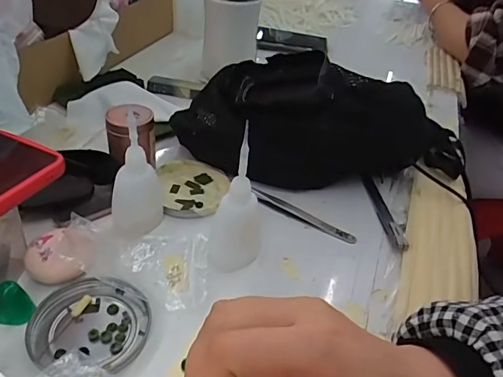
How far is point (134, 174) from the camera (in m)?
0.348
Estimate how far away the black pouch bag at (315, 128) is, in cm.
45.4
